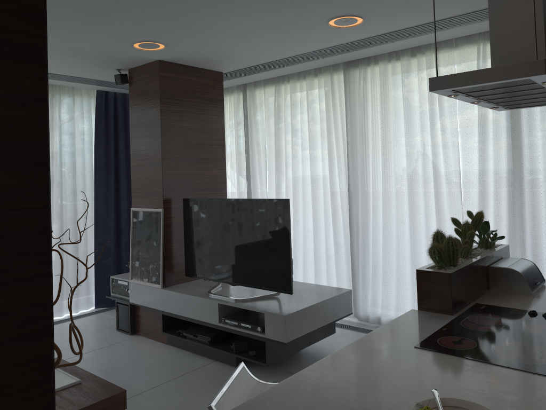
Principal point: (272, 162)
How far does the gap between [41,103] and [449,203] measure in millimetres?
4088

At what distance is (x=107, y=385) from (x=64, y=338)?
2.20m

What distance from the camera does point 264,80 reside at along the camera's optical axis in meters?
5.45

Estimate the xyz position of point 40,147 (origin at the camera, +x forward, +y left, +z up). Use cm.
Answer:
(30, 15, 1)

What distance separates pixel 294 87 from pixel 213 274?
2.21 meters

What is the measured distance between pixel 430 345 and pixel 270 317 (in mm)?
1620

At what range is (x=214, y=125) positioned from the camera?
15.5 ft

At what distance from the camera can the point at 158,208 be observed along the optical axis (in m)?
4.27

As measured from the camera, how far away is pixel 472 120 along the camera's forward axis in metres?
3.92

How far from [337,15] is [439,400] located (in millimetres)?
2526

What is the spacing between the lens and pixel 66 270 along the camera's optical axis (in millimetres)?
5262

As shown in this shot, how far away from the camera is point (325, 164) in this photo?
4896 millimetres

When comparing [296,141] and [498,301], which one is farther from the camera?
[296,141]

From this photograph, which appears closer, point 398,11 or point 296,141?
point 398,11

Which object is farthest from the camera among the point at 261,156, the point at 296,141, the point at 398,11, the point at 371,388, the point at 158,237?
the point at 261,156

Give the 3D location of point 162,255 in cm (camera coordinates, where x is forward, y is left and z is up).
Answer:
(418, 98, -83)

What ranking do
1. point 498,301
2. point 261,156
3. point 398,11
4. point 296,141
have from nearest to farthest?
1. point 498,301
2. point 398,11
3. point 296,141
4. point 261,156

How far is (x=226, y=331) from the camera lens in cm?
361

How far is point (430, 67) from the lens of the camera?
13.4 ft

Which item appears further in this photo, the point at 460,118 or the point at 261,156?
the point at 261,156

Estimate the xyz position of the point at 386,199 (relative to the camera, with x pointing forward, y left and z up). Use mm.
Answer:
(4381, -1059, -339)

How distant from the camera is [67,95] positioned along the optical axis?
5.32 meters

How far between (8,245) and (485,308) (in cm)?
250
